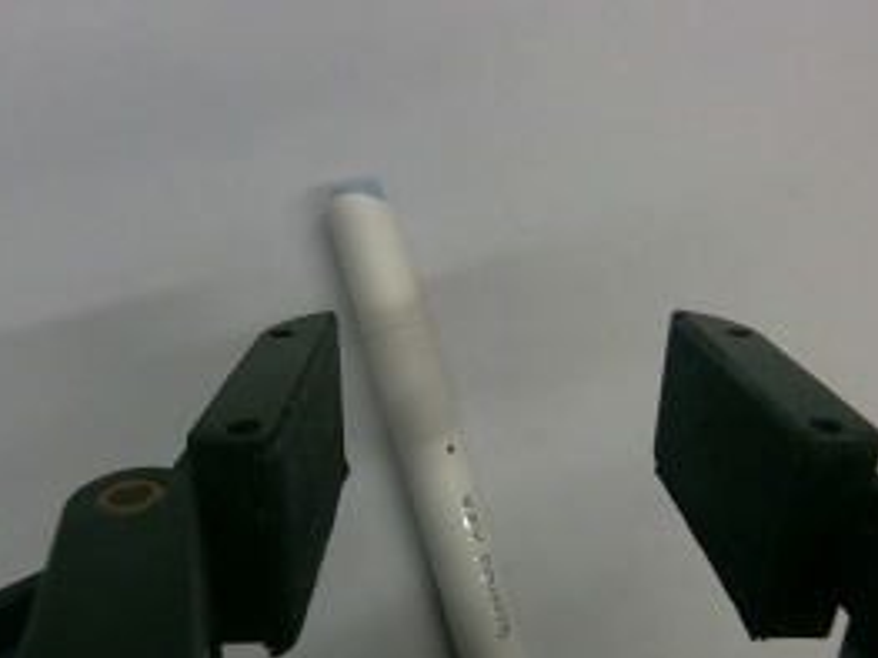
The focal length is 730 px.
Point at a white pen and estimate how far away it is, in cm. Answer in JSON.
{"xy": [449, 502], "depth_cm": 14.3}
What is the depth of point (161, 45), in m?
0.136
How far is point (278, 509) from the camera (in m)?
0.078
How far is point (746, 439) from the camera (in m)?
0.084
